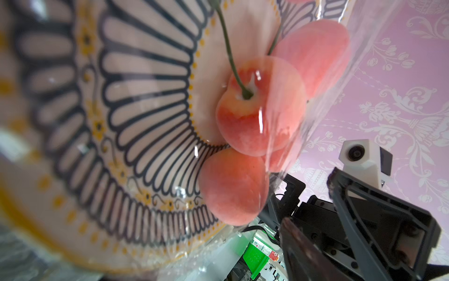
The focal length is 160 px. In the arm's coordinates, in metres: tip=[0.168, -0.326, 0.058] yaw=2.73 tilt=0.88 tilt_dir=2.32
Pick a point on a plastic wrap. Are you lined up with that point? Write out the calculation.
Plastic wrap: pixel (119, 117)
Where the gripper would land if lowered vertically: (211, 215)
Offset right in the image ≈ -0.016 m
Offset up in the image ≈ 0.069 m
Image right, in the arm's axes = (cos(yaw), sin(yaw)) = (cos(2.73), sin(2.73)) = (-0.916, 0.400)
Image up, in the arm's axes = (-sin(yaw), cos(yaw)) = (-0.400, -0.916)
Move = offset right × image right + offset up × image up = -0.016 × (-0.916, 0.400) + 0.069 × (-0.400, -0.916) = (-0.013, -0.070) m
Target = tip + move = (0.168, -0.326) + (-0.013, -0.070) = (0.155, -0.396) m
Distance to move = √((-0.013)² + (-0.070)²) = 0.071 m
Lined up (within 0.02 m)? 0.071 ≥ 0.02, so no
